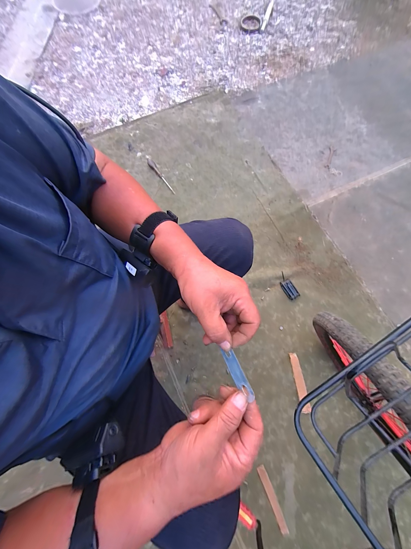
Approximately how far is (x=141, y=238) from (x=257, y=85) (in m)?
1.520

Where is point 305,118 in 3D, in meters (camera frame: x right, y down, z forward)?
(0.565, -0.881, 1.147)

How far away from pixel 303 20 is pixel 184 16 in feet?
2.934

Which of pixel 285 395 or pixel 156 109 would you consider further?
pixel 156 109

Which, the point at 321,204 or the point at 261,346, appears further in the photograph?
the point at 321,204

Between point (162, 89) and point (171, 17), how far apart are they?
30.93 inches

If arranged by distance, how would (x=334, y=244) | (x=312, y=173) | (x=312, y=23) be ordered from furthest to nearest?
1. (x=312, y=23)
2. (x=312, y=173)
3. (x=334, y=244)

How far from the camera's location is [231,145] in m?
1.098

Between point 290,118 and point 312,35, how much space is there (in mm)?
733

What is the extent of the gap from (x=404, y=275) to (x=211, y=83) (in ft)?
4.972

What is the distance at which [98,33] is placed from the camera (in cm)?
142.4

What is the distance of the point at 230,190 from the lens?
40.55 inches

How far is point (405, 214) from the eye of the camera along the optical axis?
96.3 centimetres

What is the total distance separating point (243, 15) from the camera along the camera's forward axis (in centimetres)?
156.4

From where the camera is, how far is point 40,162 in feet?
0.667

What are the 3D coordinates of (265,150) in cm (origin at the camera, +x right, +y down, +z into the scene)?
(32.1, -66.3, 109.0)

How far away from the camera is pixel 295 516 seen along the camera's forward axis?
0.668 meters

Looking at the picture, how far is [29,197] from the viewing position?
18.3cm

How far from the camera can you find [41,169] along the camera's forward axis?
0.204 m

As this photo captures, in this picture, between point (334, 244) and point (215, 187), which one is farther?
point (215, 187)

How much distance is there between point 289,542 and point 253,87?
6.762 feet

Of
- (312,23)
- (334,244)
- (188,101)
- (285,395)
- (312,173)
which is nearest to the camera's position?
(285,395)

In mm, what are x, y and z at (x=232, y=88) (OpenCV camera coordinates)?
(165, -1153, 1260)
